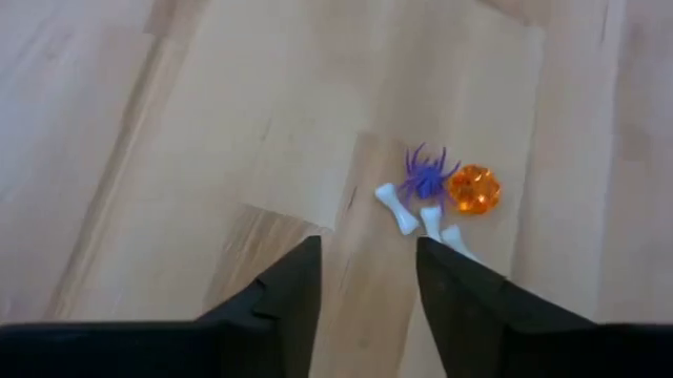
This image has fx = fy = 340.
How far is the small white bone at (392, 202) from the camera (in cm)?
15.4
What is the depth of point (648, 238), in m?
0.174
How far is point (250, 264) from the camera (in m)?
0.145
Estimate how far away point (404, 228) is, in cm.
15.5
